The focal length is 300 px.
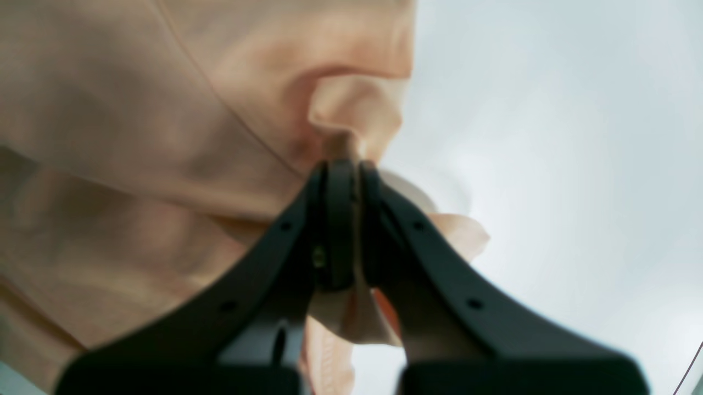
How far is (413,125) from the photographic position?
0.616 ft

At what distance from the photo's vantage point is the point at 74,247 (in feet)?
0.443

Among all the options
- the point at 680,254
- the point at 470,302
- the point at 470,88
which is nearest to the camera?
the point at 470,302

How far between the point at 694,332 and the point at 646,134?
0.868 feet

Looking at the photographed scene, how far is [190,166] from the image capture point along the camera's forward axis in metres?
0.137

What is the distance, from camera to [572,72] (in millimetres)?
204

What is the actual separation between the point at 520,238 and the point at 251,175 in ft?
0.659

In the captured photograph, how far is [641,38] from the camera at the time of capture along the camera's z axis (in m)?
0.210

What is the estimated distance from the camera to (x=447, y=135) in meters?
0.195

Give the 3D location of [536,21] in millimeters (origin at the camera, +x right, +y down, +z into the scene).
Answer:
(117, -112, 190)

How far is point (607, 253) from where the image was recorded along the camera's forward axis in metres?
0.255

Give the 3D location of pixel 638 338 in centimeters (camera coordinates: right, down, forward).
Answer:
(28.7, 14.1, 29.6)

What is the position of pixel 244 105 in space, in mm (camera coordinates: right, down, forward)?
(-50, -43, 139)

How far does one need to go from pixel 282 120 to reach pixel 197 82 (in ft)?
0.129

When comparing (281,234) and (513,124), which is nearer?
(281,234)

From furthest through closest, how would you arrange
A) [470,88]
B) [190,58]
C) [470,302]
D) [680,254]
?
[680,254] → [470,88] → [190,58] → [470,302]

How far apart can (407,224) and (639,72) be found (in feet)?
0.840

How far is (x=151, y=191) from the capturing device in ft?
0.443

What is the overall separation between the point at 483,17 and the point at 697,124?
223mm

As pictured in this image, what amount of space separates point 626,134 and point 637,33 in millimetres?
71

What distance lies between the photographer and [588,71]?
0.678 ft

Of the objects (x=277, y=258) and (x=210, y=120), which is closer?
(x=277, y=258)

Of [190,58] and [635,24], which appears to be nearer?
[190,58]
